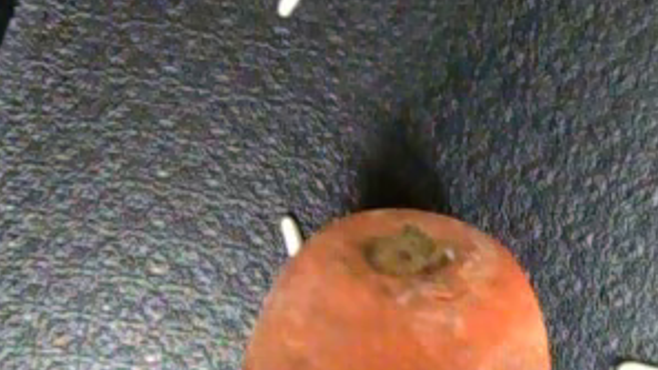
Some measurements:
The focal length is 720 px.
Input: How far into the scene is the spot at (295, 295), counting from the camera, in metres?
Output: That's 0.078 metres.
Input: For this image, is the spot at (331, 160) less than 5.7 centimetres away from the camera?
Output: No.
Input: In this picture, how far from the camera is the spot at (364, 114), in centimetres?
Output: Roughly 9.2 centimetres.
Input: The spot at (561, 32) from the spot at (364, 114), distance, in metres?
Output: It's about 0.026 metres.
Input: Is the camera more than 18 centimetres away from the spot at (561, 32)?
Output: No.
